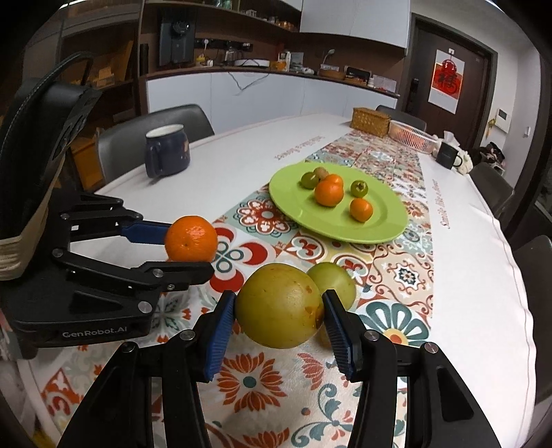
Looking through the camera, the spot at pixel [259, 61] is about 105.7 cm away.
The depth of the spot at pixel [415, 265] is 23.6 cm.
From the look of it, the spot at pixel [142, 274] is 9.3 cm from the camera.
In camera coordinates, the spot at pixel [107, 265] has a depth of 7.9 cm.
